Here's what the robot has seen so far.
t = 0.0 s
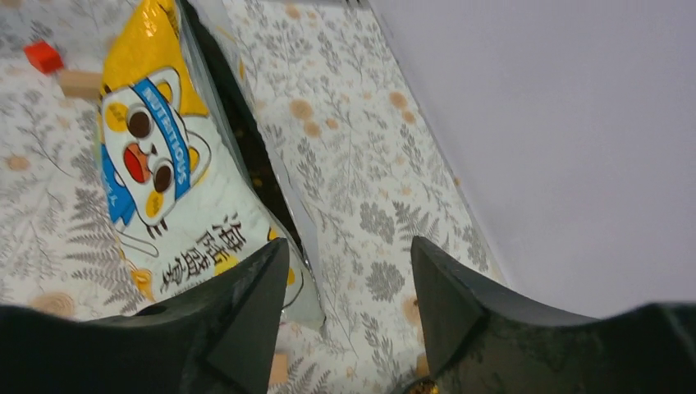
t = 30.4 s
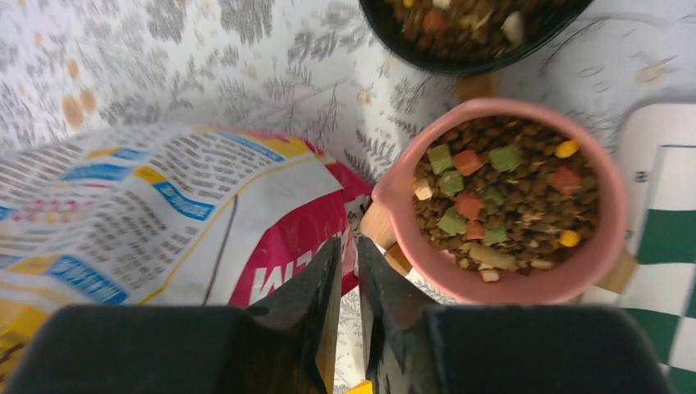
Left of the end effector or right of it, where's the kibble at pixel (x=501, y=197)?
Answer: Relative to the end effector, the kibble at pixel (x=501, y=197) falls on the right.
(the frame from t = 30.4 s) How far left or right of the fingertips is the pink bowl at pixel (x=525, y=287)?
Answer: Laterally, the pink bowl at pixel (x=525, y=287) lies away from the gripper tips by 0.109 meters to the right.
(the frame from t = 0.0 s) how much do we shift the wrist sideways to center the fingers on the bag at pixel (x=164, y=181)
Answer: The side-to-side move that centers the gripper on the bag at pixel (x=164, y=181) is 0.139 meters to the left.
